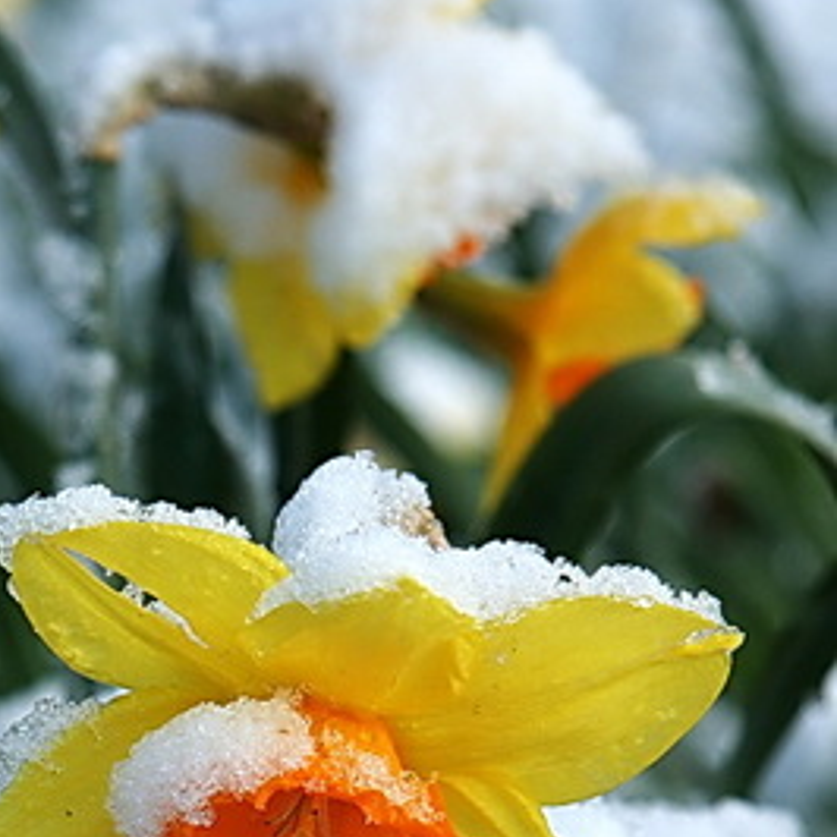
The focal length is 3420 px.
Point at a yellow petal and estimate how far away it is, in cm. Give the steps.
Pixel: (574, 696)
Edges: (401, 753), (741, 640)
Apparent span = √((741 − 401)² + (753 − 640)²) = 358 px
Actual span ≈ 3.3 cm
Depth = focal length × actual span / apparent span = 3420 × 3.3 / 358 = 31.5 cm
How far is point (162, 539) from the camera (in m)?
0.306
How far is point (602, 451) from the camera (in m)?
0.410
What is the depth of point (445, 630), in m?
0.306
